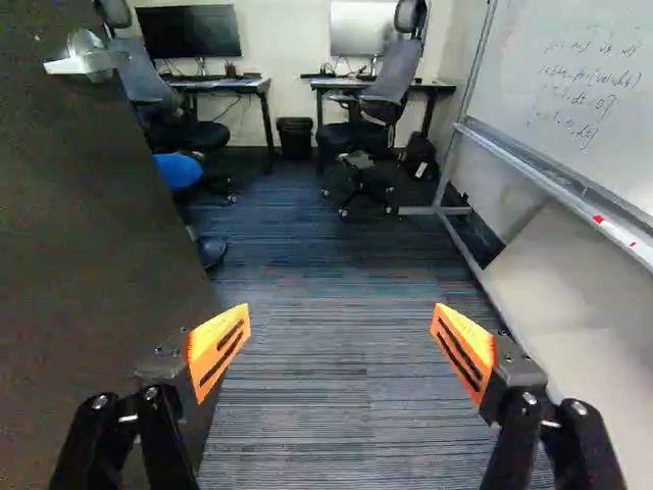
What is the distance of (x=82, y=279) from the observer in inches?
16.47

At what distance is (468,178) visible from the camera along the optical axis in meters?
1.816

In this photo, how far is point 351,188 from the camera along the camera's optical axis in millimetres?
2189

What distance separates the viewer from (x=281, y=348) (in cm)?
104.8

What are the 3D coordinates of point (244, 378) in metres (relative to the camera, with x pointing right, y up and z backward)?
(-0.363, -0.489, -0.954)

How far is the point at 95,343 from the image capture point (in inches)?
17.24

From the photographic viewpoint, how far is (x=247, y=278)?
1.353 m

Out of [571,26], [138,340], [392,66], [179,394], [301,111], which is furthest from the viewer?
[301,111]

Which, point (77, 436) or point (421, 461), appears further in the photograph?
point (421, 461)

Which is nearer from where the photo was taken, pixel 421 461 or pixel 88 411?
pixel 88 411

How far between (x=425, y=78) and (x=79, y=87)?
2797 millimetres

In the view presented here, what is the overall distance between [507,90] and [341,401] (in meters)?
1.424

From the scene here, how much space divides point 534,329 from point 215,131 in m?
2.175

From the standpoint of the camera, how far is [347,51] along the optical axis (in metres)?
2.137

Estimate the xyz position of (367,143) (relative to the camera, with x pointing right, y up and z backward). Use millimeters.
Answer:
(204, 721, -1577)

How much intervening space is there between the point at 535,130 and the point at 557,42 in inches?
10.50

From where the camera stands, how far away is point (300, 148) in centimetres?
259.8
